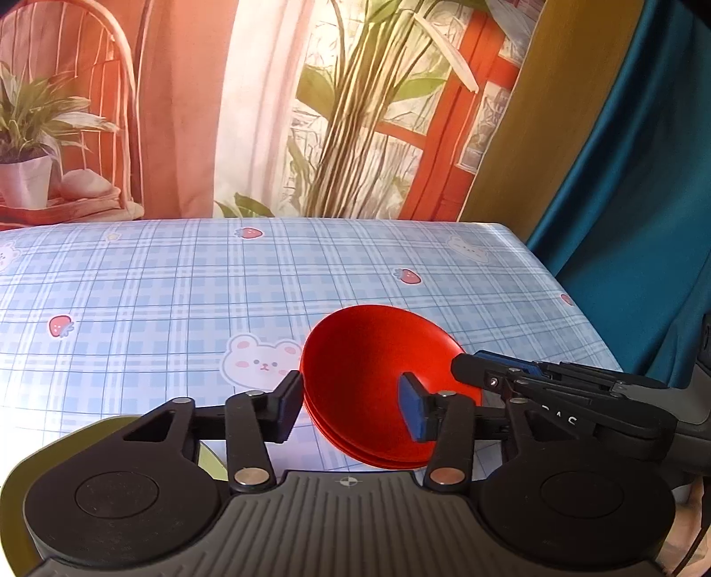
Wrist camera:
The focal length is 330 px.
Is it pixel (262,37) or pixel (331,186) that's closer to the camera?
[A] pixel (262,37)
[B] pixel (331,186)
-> [A] pixel (262,37)
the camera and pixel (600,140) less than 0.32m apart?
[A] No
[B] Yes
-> [A] No
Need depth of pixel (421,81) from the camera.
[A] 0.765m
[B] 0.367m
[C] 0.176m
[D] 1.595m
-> [B] 0.367m
